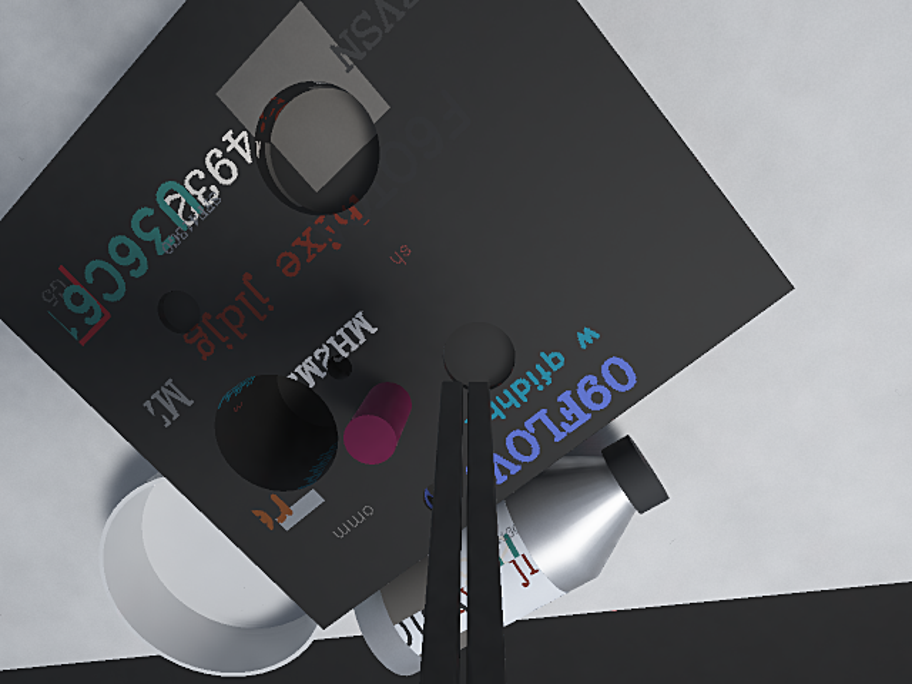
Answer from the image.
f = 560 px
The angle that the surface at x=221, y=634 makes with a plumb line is 3°.
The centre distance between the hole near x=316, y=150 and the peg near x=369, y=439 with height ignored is 8.1 cm.
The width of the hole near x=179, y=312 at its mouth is 1.4 cm.
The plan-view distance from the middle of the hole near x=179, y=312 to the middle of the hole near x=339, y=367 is 5.4 cm.
